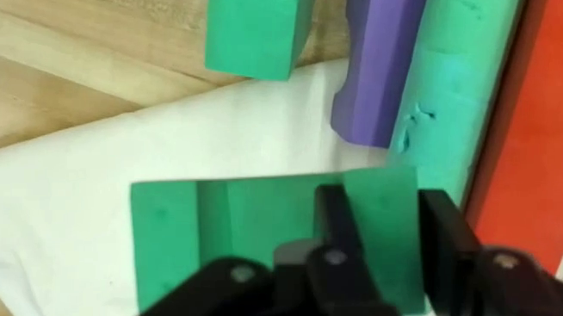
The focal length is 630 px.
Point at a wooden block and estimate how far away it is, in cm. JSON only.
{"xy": [473, 5], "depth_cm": 23.7}
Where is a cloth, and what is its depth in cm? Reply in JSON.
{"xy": [36, 197], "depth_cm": 36.3}
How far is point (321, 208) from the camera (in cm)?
15.5
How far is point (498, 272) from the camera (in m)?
0.122
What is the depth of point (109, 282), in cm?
37.1
